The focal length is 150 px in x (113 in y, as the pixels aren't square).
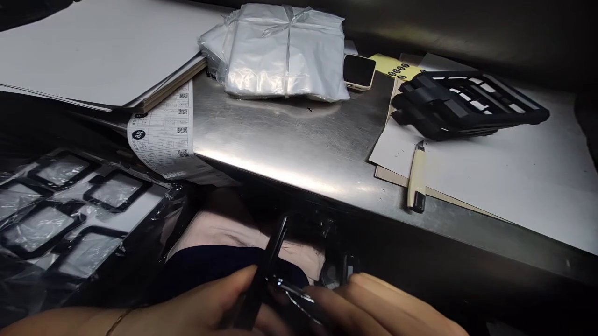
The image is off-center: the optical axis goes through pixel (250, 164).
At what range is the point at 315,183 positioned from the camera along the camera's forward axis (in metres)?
0.200

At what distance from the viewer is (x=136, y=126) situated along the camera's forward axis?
0.219 metres

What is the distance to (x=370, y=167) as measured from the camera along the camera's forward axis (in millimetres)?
215

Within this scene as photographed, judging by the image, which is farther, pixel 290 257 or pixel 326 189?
pixel 290 257

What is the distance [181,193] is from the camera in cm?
32.7

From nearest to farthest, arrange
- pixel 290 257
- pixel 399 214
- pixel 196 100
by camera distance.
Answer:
pixel 399 214 < pixel 196 100 < pixel 290 257

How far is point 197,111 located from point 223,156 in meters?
0.122

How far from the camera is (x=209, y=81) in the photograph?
0.287 m

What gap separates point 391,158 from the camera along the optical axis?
8.79 inches

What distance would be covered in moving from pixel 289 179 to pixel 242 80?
0.234 metres

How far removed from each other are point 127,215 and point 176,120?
1.366ft

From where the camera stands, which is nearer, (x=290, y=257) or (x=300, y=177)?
(x=300, y=177)

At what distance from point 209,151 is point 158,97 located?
0.141 m

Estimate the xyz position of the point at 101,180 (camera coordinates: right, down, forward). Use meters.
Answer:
(-0.456, 0.063, 0.452)

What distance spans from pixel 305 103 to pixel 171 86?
9.28 inches

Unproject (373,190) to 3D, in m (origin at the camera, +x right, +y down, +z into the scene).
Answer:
(0.167, 0.046, 0.200)

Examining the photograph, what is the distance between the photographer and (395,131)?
0.817 ft

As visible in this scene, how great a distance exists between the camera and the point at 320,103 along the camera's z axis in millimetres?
282

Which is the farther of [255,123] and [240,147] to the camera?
[255,123]

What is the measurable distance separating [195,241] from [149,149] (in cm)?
31.8

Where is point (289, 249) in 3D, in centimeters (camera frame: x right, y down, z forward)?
(10.2, 29.2, 38.5)

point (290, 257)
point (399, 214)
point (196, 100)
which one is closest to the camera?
point (399, 214)

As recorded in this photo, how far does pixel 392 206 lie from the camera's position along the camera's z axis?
19.3 cm
